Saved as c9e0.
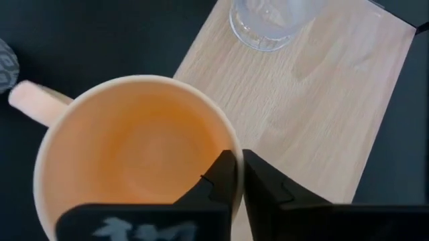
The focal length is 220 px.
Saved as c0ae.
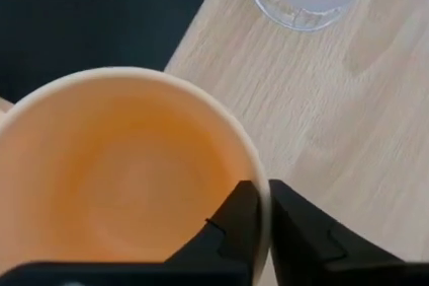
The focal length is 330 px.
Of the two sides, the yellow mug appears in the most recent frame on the left.
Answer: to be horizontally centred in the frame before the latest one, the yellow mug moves right.
